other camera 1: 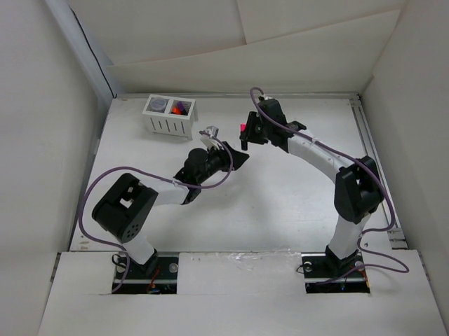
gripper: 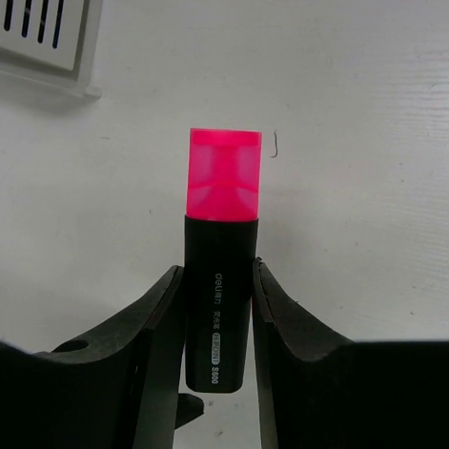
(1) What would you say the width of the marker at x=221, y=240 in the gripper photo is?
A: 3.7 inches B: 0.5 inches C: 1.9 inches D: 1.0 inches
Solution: D
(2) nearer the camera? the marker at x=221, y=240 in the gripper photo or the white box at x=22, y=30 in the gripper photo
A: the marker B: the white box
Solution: A
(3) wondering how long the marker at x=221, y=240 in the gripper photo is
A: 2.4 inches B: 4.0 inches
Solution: B
